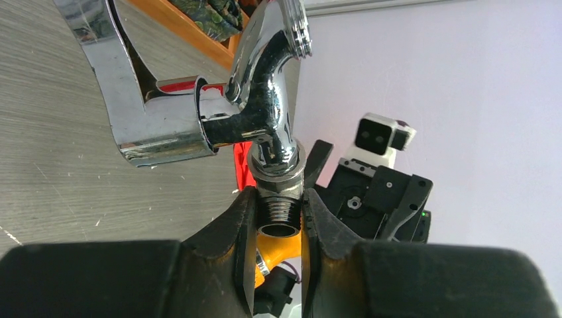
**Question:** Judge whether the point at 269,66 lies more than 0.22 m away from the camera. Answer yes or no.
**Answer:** no

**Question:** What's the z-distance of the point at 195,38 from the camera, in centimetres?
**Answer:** The depth is 43.8 cm.

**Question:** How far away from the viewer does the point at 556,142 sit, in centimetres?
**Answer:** 65.4 cm, roughly.

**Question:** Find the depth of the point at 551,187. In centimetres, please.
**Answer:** 65.1 cm from the camera.

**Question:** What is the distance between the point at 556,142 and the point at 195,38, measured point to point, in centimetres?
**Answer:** About 81.0 cm apart.

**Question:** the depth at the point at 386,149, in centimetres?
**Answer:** Somewhere near 34.1 cm.

